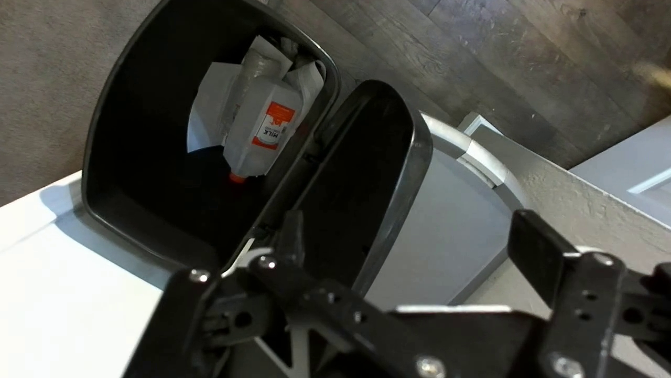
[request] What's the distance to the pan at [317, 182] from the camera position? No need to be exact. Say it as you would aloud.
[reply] not in the image
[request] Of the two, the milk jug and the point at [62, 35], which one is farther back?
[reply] the point at [62, 35]
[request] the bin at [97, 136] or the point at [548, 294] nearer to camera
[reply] the point at [548, 294]
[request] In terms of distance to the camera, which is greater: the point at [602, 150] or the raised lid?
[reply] the point at [602, 150]
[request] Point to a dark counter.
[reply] not visible
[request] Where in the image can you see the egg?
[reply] egg not found
